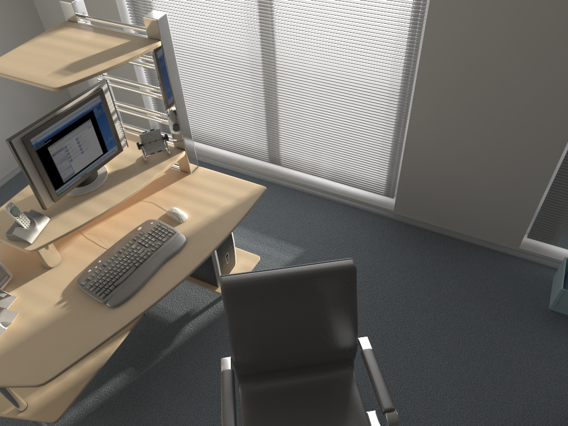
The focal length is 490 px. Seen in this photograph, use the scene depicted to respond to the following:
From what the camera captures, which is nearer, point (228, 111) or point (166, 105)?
point (166, 105)

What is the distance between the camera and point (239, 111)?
345cm

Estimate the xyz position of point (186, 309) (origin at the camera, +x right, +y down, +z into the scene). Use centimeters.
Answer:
(-57, 56, 288)

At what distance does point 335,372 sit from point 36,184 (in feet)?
4.85

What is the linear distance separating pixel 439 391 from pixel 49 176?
211 cm

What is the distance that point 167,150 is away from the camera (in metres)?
2.49

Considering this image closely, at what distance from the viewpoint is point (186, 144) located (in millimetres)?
2492

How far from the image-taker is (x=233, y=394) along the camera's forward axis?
1728 millimetres

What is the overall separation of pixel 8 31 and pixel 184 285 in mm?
2213

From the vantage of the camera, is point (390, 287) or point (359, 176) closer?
point (390, 287)

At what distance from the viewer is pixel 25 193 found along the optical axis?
7.59 feet

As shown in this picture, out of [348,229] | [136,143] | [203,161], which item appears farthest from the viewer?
[203,161]

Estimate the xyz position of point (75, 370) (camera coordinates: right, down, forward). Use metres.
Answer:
(-0.99, 0.74, 2.33)

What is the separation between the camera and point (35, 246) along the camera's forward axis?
2.07 meters

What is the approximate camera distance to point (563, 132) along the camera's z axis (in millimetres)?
2451

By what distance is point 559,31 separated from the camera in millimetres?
2164

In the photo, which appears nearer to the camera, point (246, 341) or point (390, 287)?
point (246, 341)

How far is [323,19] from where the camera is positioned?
2.70 meters

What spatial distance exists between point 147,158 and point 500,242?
2184 mm

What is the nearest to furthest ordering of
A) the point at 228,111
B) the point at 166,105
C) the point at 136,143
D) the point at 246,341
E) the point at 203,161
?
the point at 246,341 < the point at 166,105 < the point at 136,143 < the point at 228,111 < the point at 203,161

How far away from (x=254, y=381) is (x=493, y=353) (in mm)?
1377

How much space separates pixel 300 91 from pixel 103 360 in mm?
1910

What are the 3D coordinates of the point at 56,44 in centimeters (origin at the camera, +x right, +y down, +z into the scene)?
(-97, -72, 209)
